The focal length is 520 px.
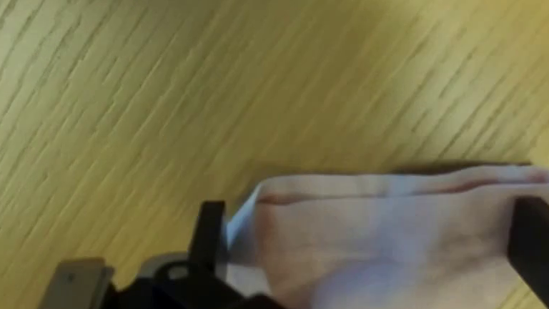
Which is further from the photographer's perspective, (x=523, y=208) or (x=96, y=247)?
(x=96, y=247)

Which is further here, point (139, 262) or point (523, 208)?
point (139, 262)

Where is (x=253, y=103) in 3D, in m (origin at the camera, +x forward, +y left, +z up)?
(0.167, 0.007, 0.016)

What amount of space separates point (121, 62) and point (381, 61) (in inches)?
3.21

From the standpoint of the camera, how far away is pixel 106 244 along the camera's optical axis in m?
0.175

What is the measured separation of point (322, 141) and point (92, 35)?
0.261 feet

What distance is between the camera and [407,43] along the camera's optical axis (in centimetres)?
16.3

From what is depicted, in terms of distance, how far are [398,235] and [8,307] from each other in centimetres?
13.4

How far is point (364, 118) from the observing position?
167 millimetres

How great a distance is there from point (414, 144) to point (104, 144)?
10.0 centimetres

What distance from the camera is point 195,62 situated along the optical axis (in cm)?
16.5

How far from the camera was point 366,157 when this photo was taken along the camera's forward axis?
0.554 feet

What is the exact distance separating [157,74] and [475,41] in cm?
9.9

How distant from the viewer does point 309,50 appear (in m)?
0.164

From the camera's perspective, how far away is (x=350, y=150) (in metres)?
0.168

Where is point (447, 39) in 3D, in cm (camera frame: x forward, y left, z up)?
(16.3, -5.3, 3.6)

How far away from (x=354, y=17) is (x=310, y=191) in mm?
56

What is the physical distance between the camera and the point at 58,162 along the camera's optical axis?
0.563 feet

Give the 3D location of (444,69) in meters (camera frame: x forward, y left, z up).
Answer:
(0.164, -0.053, 0.026)

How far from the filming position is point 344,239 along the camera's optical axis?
16.9cm
